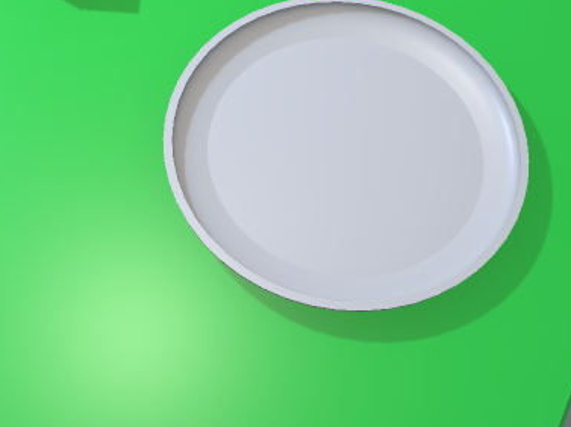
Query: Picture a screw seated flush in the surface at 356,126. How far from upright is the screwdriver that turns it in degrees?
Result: 0 deg
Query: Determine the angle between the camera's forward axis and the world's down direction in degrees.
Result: 28 deg
